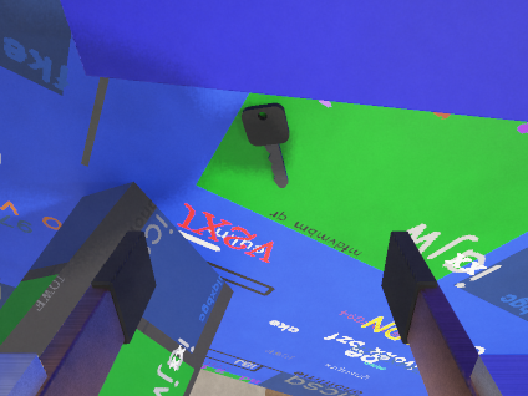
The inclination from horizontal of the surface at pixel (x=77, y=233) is 90°.
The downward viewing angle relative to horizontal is 45°.
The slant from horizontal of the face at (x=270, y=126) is 1°.
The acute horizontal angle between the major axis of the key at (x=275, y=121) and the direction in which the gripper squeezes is 78°.
